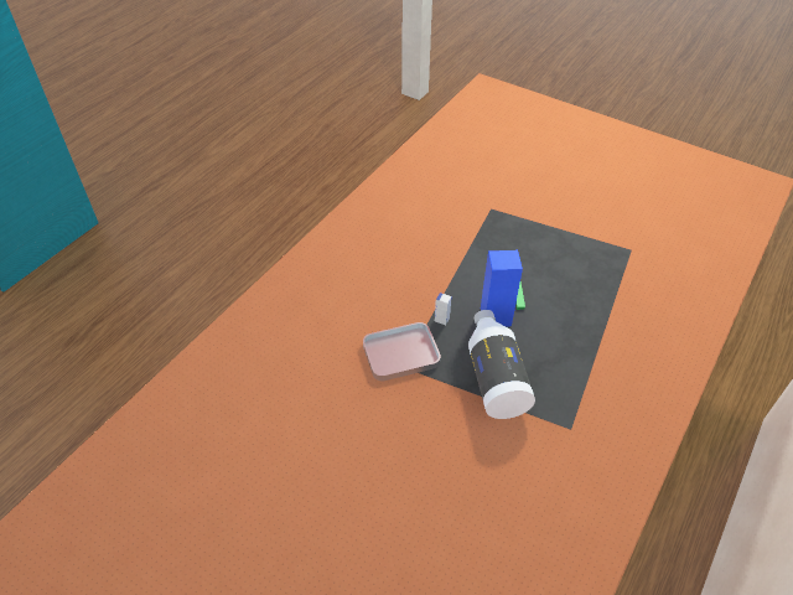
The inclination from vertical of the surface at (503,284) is 0°.
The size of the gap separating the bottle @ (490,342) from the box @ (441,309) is 41 mm.
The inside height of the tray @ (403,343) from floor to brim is 11 mm.
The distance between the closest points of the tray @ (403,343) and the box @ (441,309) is 21 mm.
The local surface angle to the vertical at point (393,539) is 90°.
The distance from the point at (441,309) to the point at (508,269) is 129 mm.
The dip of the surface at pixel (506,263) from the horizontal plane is 2°.
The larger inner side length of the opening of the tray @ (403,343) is 98 mm.
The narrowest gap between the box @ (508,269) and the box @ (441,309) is 51 mm.
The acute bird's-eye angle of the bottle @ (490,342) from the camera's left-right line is 82°.
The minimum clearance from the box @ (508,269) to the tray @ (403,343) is 85 mm.
